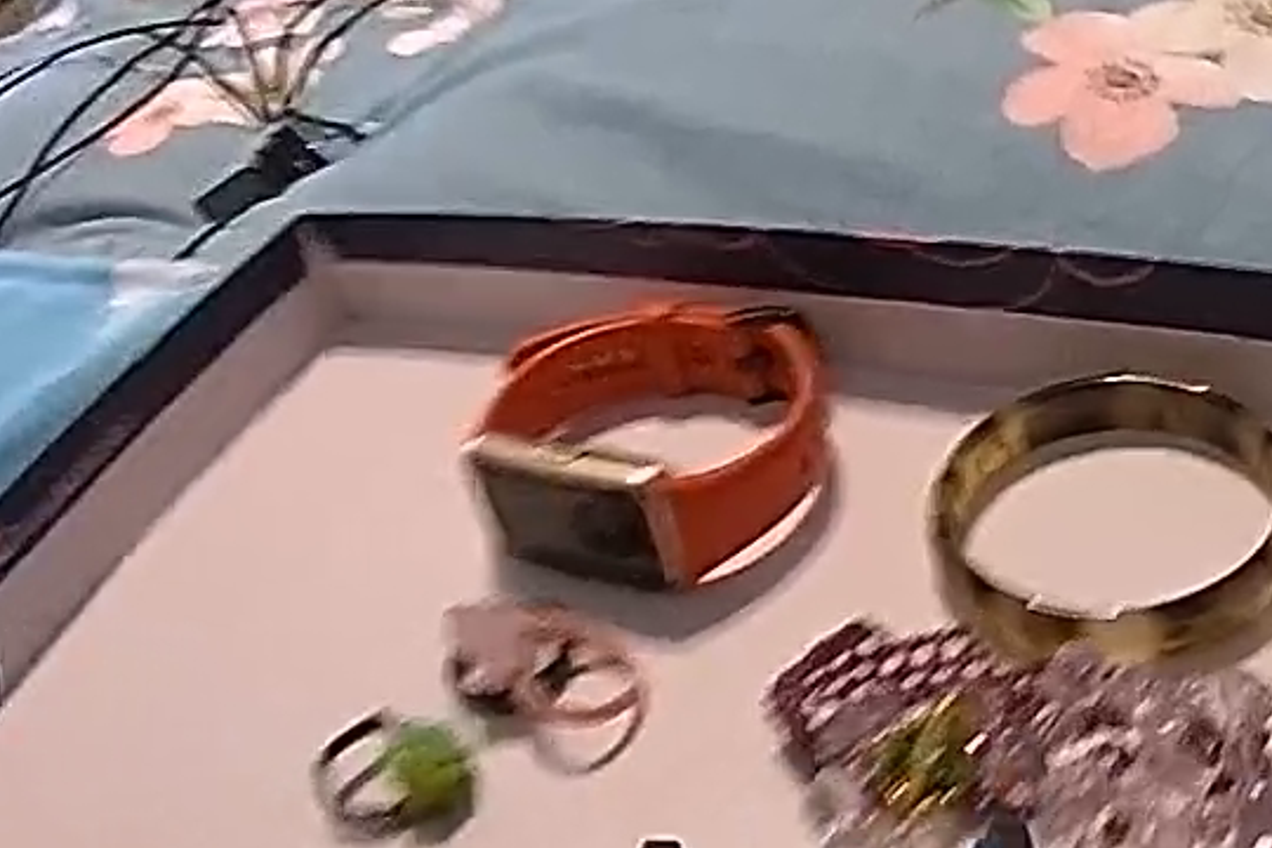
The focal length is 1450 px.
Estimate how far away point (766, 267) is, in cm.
28.0
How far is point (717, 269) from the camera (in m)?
0.285
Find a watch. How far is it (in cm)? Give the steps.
Position in the image: (585, 507)
Edge pixels: (467, 447), (827, 447)
Size in pixels = 827 - 467 = 360 px
Real size ≈ 6.4 cm
Depth = focal length × real size / size in pixels = 1450 × 6.4 / 360 = 25.8 cm
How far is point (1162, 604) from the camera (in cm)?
21.1
